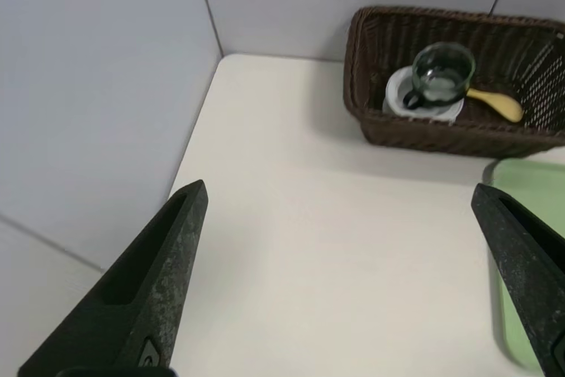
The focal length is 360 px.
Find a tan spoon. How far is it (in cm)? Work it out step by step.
Location: (500, 101)
Endpoints: (476, 89), (522, 116)
Apparent size = √((522 - 476)² + (116 - 89)²) = 53 px
Real size ≈ 7.6 cm
Depth = focal length × real size / apparent size = 360 × 7.6 / 53 = 51.6 cm
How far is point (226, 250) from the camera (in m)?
0.445
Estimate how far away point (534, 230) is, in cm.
9.7
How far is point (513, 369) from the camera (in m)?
0.376
